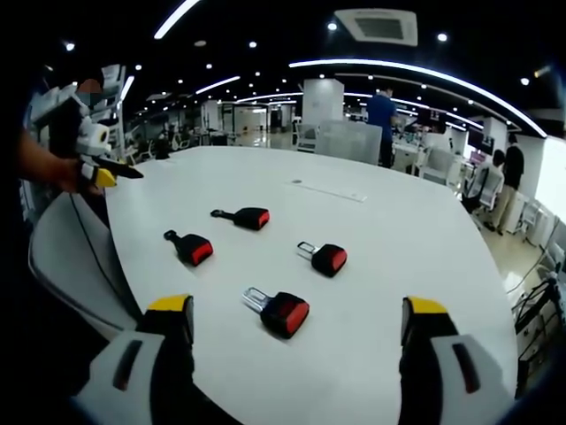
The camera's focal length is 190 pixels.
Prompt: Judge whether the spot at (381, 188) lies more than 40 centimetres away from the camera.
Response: yes

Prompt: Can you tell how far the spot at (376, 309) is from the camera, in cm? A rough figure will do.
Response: 22 centimetres or so.

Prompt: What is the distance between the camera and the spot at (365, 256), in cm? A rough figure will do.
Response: 33 centimetres.

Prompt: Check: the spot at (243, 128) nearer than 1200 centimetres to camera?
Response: yes

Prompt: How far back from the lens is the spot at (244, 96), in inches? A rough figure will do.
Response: I'd estimate 236 inches.

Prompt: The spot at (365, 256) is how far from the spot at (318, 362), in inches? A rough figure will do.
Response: Looks like 9 inches.

